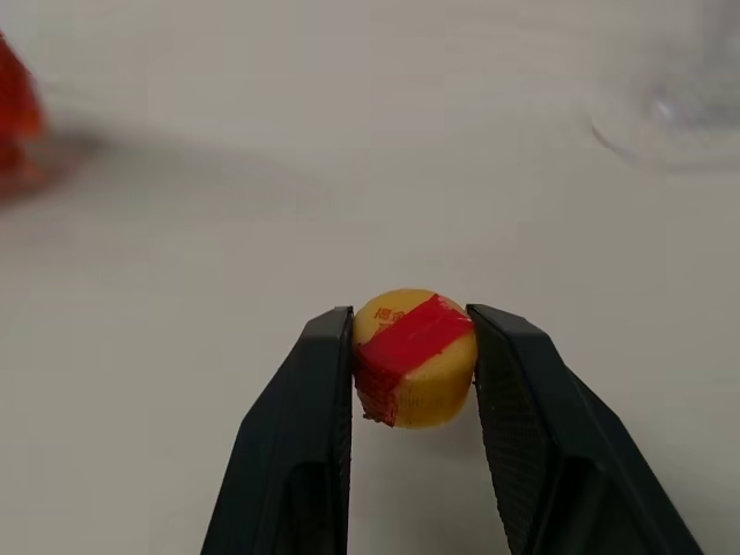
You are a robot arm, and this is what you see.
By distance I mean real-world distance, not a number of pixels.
Distance, the point at [676, 138] to the point at [305, 376]? A rough figure will do. -> ~199 mm
depth check: the cap near [412, 357] vs the point at [676, 138], which is farther -> The point at [676, 138].
The point at [305, 376] — depth? A rough figure will do. -> 70 mm.
Tell me the distance from the camera to the point at [320, 367]. A rough figure will do. -> It's roughly 71 mm from the lens.
i need the depth for the point at [297, 367]
A rough figure will do. -> About 72 mm from the camera.
Range to the point at [493, 325]? A rough figure will do. -> Roughly 82 mm.
Nearer to camera: the point at [727, 130], or the point at [519, 363]? -> I'd say the point at [519, 363].
